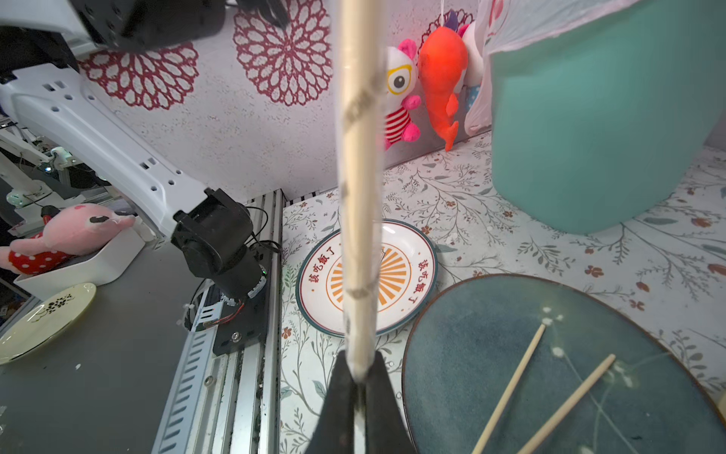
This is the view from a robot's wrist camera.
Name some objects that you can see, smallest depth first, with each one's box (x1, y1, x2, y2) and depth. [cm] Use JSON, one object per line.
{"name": "mint green bin", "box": [492, 0, 726, 233], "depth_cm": 25.1}
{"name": "dark teal plate", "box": [403, 275, 726, 454], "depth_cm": 25.6}
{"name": "white plate", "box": [296, 219, 437, 337], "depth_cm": 35.8}
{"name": "pink plush toy", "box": [385, 39, 421, 150], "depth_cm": 49.6}
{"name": "orange plush toy", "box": [418, 26, 468, 152], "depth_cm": 51.4}
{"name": "white plastic tray", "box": [14, 228, 145, 300], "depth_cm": 51.5}

